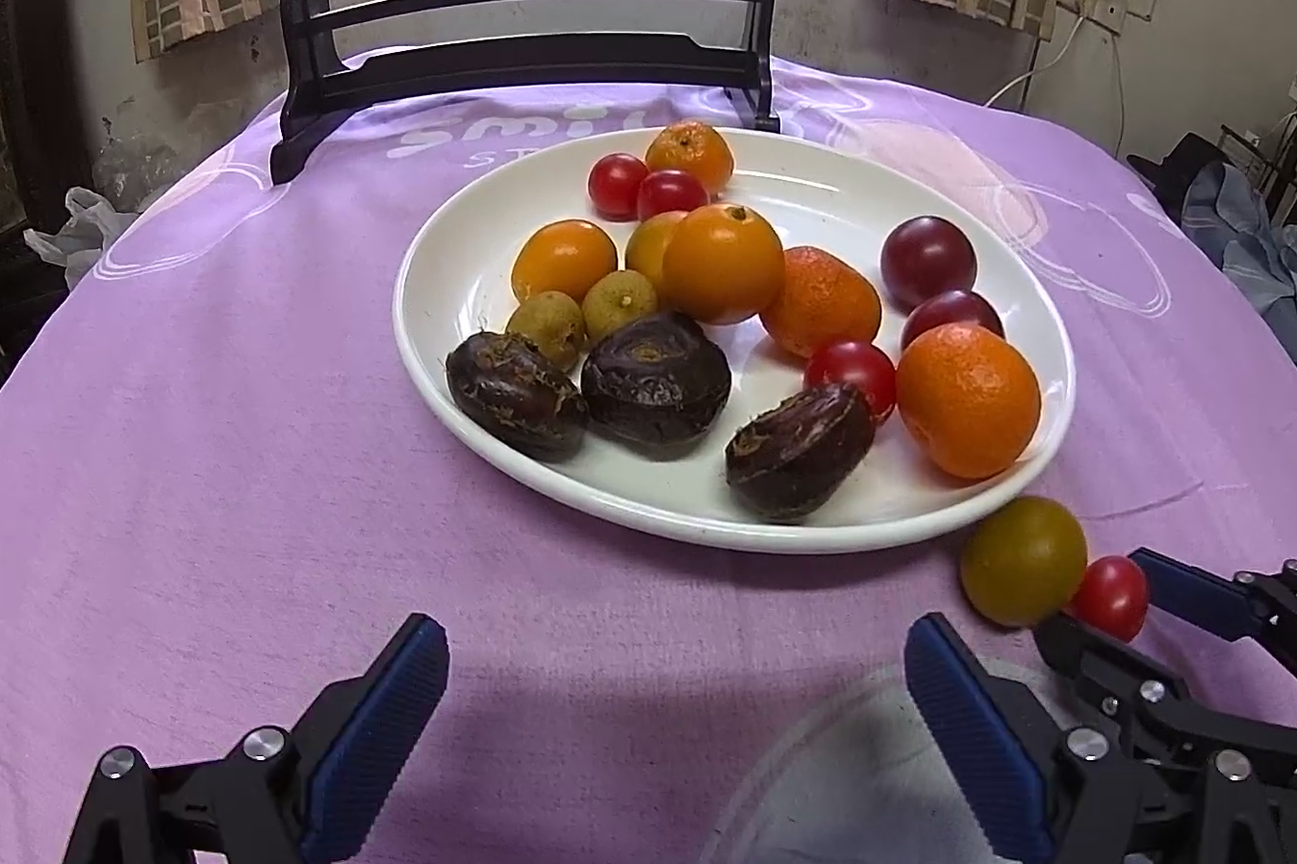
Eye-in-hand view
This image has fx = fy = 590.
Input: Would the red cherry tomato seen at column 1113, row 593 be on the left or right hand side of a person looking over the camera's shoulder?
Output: right
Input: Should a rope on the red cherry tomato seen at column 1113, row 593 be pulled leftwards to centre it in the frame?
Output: yes
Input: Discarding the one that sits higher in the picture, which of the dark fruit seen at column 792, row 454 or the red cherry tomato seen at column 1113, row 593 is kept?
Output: the red cherry tomato
